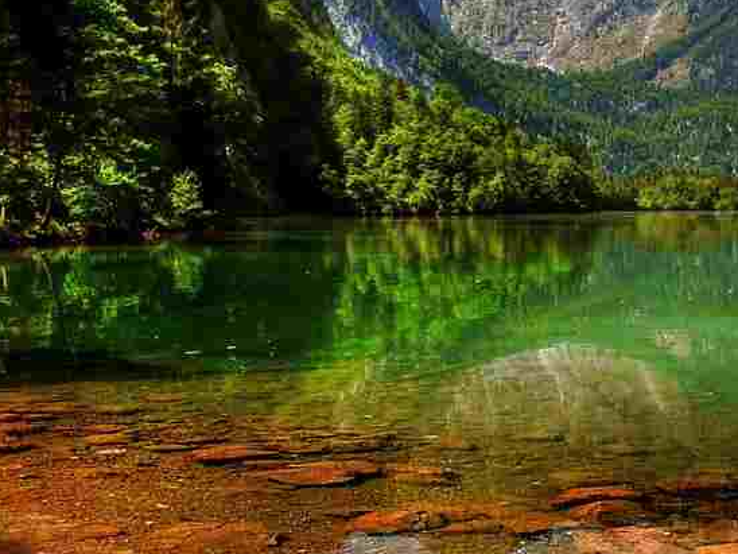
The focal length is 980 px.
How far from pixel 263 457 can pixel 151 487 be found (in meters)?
2.06

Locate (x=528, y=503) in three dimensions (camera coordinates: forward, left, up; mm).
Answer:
(12694, -2100, -2974)

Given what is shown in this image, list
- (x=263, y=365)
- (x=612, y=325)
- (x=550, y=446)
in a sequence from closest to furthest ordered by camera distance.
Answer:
(x=550, y=446) < (x=263, y=365) < (x=612, y=325)

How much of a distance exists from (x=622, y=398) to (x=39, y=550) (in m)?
12.2

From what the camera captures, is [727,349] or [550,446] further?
[727,349]

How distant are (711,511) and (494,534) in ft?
9.83

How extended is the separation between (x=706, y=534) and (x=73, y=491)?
8.05m

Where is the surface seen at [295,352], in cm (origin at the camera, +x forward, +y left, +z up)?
(2632, 181, -197)

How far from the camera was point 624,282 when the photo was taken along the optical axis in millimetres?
47965

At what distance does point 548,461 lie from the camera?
14.9 m

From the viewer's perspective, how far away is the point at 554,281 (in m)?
47.5

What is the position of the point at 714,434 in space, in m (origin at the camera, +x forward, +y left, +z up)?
(16.33, -6.00, -2.77)

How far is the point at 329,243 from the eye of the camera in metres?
80.0

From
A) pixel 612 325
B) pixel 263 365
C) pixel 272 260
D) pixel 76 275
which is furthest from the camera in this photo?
pixel 272 260

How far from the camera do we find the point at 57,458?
50.5ft

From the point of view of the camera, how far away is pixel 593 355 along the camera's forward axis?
1004 inches

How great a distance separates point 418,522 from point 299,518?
144cm

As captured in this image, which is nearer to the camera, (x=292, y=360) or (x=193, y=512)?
(x=193, y=512)

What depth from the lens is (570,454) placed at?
1526 cm

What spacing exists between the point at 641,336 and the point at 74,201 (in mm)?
44833

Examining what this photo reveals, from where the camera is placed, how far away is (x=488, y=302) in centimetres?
3833

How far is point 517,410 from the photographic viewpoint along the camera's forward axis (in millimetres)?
18733

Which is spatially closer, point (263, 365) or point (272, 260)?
point (263, 365)
